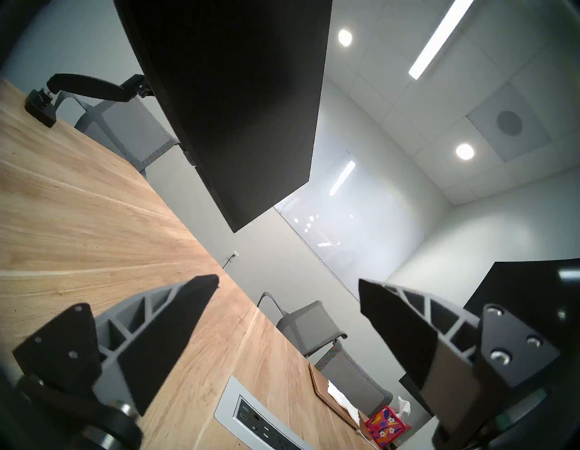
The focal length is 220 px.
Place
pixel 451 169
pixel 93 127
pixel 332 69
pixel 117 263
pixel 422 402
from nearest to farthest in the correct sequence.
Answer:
pixel 117 263
pixel 422 402
pixel 93 127
pixel 451 169
pixel 332 69

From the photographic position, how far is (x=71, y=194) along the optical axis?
0.343m

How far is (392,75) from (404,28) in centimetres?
54.3

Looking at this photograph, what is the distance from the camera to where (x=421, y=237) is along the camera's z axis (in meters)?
2.652

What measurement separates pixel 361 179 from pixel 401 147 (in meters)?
0.723

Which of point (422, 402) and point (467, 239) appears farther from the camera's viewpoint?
point (467, 239)

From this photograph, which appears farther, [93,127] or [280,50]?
[93,127]

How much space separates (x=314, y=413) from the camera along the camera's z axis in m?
0.507

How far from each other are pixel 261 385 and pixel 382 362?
1.764 m

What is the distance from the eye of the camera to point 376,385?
94.2 cm

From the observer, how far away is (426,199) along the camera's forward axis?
2.721 metres

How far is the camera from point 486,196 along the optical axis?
2.135 metres

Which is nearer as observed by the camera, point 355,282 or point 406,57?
point 406,57

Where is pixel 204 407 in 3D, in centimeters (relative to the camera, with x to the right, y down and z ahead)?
(-11.4, 26.0, 26.2)

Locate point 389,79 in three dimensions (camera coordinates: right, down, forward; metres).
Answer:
(1.117, -1.528, 2.193)

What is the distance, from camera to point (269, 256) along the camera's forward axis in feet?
8.624

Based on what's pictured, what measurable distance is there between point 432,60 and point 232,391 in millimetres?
2557

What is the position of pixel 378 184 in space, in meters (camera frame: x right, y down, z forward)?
(1.161, -0.441, 2.741)

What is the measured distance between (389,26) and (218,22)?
2.337m

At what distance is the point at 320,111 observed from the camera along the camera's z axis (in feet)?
9.466

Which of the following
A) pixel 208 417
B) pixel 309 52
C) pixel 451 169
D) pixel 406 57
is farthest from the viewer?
pixel 451 169

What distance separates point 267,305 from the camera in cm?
255.2

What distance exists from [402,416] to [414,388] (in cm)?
32.4
